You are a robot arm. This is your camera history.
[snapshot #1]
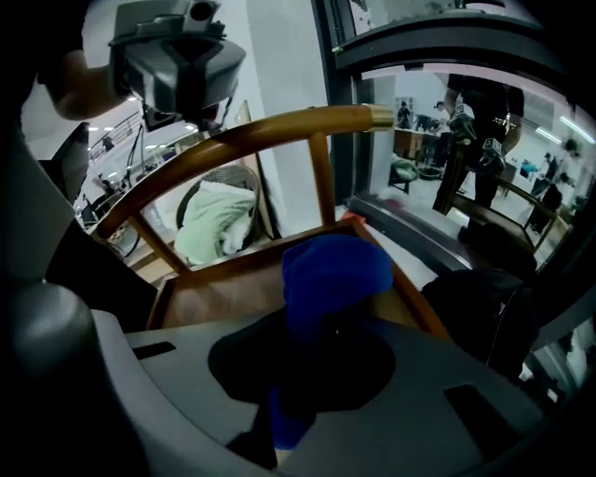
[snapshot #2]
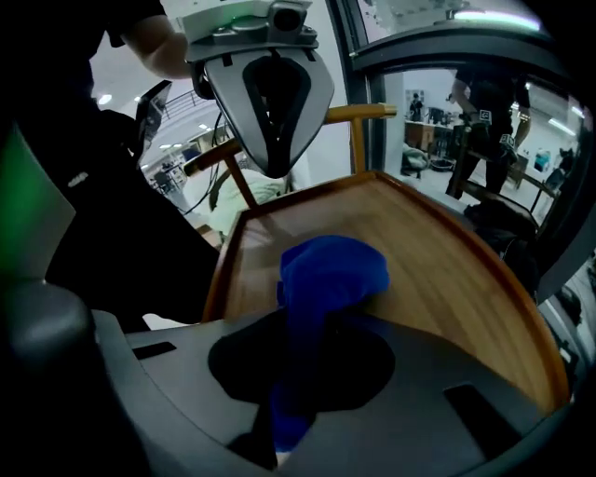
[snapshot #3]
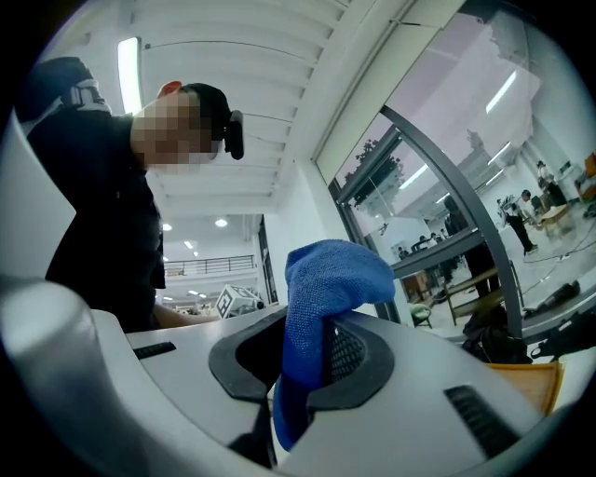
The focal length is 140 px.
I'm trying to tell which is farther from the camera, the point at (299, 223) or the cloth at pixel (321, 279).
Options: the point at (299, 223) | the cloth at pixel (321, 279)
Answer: the point at (299, 223)
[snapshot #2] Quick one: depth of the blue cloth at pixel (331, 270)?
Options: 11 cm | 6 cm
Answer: 11 cm
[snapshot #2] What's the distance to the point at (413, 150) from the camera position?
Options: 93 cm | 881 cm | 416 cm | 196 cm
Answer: 93 cm
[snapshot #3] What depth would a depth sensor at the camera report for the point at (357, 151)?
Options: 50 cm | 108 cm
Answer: 108 cm
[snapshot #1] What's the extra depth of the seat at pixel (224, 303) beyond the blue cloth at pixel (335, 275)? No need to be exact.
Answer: 4 cm
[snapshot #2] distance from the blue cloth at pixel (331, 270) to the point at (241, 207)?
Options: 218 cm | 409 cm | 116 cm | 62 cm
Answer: 62 cm
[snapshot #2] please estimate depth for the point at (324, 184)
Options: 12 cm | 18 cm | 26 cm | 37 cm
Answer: 26 cm
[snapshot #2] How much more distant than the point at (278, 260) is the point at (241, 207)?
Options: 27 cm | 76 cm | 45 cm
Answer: 45 cm
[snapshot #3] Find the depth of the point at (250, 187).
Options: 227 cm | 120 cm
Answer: 227 cm
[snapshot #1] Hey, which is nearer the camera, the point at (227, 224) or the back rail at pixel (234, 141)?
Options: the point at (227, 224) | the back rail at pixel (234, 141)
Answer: the back rail at pixel (234, 141)
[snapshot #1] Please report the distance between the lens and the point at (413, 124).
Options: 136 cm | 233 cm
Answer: 233 cm
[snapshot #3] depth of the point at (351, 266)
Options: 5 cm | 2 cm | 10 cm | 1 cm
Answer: 10 cm
